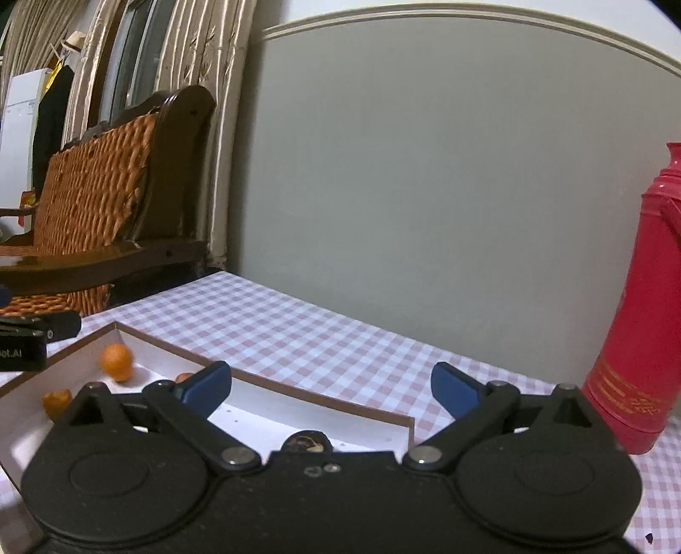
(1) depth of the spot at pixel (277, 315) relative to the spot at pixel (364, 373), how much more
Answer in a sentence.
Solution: Compared with the spot at pixel (364, 373), the spot at pixel (277, 315) is farther from the lens by 11.9cm.
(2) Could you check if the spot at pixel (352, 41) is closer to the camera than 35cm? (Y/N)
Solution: N.
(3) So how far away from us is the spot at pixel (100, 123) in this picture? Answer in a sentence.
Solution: From the lens, the spot at pixel (100, 123) is about 82.1cm away.
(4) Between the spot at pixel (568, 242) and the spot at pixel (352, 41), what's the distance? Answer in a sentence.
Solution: The spot at pixel (352, 41) lies at a distance from the spot at pixel (568, 242) of about 48.8cm.
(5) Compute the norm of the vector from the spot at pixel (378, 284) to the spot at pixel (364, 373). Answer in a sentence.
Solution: The spot at pixel (364, 373) lies at a distance from the spot at pixel (378, 284) of about 19.7cm.
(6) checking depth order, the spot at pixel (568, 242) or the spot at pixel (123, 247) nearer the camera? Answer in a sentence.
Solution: Of the spot at pixel (568, 242) and the spot at pixel (123, 247), the one in front from the camera's view is the spot at pixel (568, 242).
